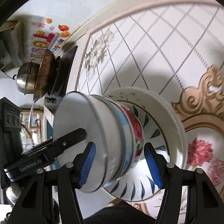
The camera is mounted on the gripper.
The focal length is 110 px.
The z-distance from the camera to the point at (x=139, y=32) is 7.6 inches.
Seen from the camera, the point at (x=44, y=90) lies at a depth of 17.6 inches.
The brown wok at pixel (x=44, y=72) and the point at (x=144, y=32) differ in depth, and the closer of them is the point at (x=144, y=32).
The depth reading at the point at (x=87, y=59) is 13.7 inches.
